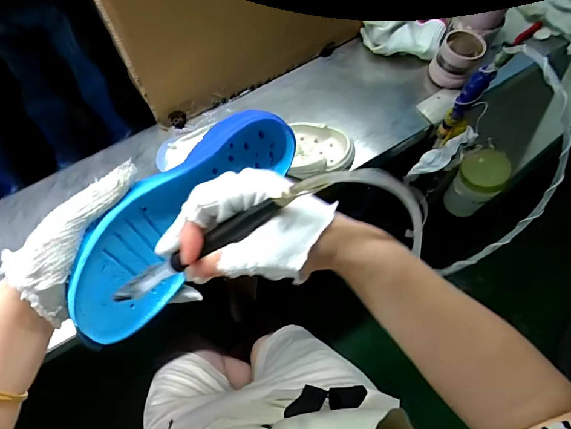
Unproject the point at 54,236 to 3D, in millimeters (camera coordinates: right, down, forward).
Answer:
(-167, 16, 284)

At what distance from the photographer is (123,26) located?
0.457m

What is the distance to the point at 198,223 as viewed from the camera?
10.26 inches

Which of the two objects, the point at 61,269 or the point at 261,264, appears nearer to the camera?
the point at 261,264

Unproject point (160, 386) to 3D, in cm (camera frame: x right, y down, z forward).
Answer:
(-20.8, 28.6, 65.2)

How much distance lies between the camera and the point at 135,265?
1.086ft

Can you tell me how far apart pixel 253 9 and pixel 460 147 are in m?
0.416

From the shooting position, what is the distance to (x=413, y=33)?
67.3 cm

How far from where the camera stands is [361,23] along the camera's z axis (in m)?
0.675

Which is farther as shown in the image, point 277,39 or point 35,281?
point 277,39

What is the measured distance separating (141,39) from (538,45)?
698 mm

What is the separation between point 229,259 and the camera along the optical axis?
25.3cm

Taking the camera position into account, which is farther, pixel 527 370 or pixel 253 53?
pixel 253 53

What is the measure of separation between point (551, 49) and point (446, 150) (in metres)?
0.295

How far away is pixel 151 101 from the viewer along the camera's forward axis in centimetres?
56.3

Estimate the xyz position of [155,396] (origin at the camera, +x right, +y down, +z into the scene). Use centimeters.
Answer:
(-21.4, 29.8, 64.3)

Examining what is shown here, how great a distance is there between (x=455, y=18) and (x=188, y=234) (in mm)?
635

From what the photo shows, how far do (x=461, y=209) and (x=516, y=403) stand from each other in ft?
1.715

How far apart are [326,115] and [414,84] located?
17.7 centimetres

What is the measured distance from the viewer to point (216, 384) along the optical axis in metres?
0.663

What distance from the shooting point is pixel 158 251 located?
0.942 feet

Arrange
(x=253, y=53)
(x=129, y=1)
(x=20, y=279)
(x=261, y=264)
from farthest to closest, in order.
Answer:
(x=253, y=53), (x=129, y=1), (x=20, y=279), (x=261, y=264)

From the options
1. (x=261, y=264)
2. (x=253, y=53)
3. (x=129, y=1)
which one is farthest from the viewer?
(x=253, y=53)
